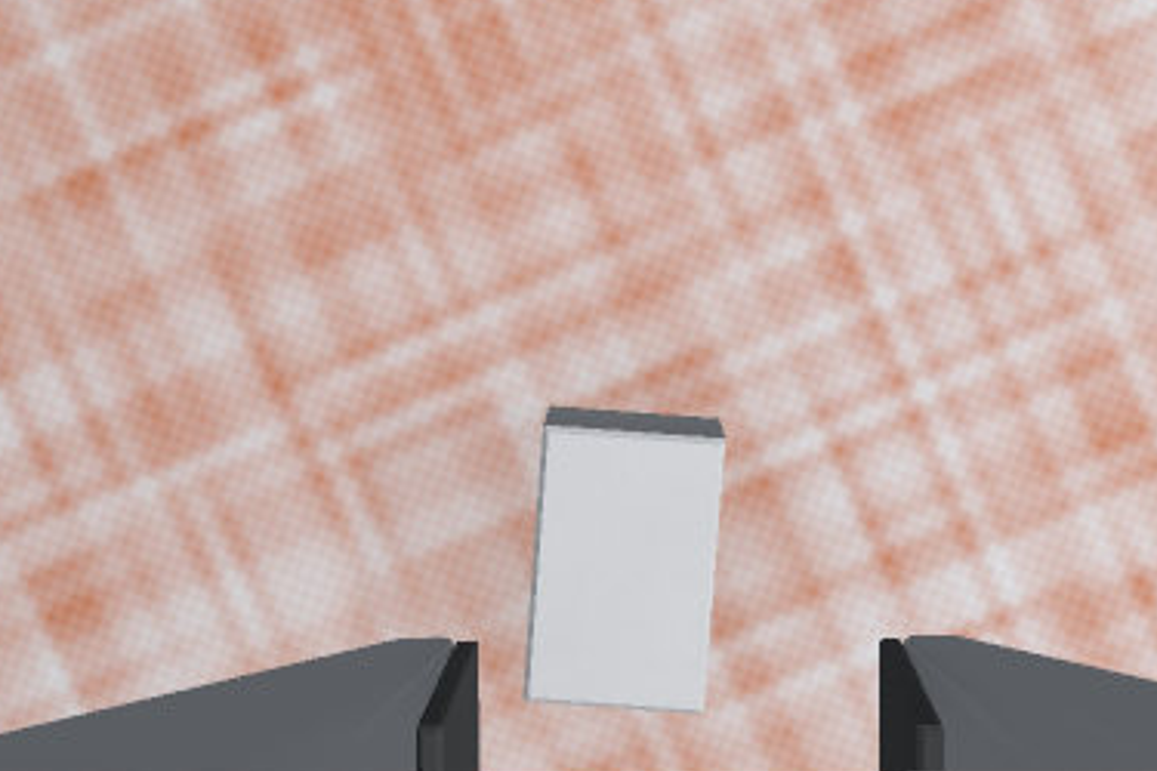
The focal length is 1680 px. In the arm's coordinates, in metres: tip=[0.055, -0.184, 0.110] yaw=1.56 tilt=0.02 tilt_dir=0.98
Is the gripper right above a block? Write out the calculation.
Block: pixel (624, 559)
Going straight down, the gripper lands at: (665, 528)
Offset right in the image: about -0.006 m
Offset up in the image: about -0.004 m
Image right, in the arm's axes = (cos(yaw), sin(yaw)) = (cos(1.56), sin(1.56)) = (0.011, 1.000)
Image up, in the arm's axes = (-sin(yaw), cos(yaw)) = (-1.000, 0.011)
Move = offset right * image right + offset up * image up = -0.006 * (0.011, 1.000) + (-0.004) * (-1.000, 0.011) = (0.004, -0.006) m
New position = tip + move = (0.055, -0.184) + (0.004, -0.006) = (0.059, -0.190) m
Distance to move = sqrt(0.004^2 + (-0.006)^2) = 0.007 m
Lined up (within 0.02 m)? 0.007 < 0.02, so yes
